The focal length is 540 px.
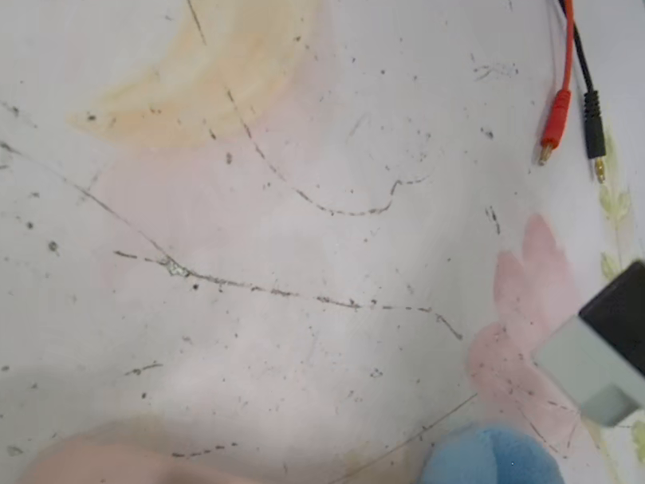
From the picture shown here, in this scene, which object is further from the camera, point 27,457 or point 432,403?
point 432,403

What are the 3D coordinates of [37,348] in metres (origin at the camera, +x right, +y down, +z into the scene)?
(-0.069, 0.023, 0.118)

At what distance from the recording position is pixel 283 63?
186mm

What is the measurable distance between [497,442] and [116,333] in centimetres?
15.2

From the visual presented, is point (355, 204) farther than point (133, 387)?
Yes

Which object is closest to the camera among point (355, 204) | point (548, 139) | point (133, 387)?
point (133, 387)

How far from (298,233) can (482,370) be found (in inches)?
4.36

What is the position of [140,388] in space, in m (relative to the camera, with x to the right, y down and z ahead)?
(-0.048, 0.036, 0.133)

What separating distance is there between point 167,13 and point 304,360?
10.6cm

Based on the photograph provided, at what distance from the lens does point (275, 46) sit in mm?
186

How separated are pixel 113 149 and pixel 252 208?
0.046 meters

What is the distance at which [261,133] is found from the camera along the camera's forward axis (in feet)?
0.576

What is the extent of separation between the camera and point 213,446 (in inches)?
5.71

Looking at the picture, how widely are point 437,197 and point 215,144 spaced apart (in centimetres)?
10.5

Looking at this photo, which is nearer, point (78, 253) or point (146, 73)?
point (78, 253)

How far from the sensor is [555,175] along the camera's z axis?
1.001 ft

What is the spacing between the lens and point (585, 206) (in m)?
0.324

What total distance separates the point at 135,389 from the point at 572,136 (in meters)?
0.275

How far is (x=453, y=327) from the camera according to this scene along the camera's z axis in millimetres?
229

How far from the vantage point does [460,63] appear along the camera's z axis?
0.848ft

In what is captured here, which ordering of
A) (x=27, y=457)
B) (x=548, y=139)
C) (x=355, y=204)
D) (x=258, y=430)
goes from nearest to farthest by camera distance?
(x=27, y=457)
(x=258, y=430)
(x=355, y=204)
(x=548, y=139)

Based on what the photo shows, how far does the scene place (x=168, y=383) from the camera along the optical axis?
13.9 cm

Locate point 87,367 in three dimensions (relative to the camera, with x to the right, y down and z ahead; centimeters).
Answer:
(-5.9, 2.9, 12.5)
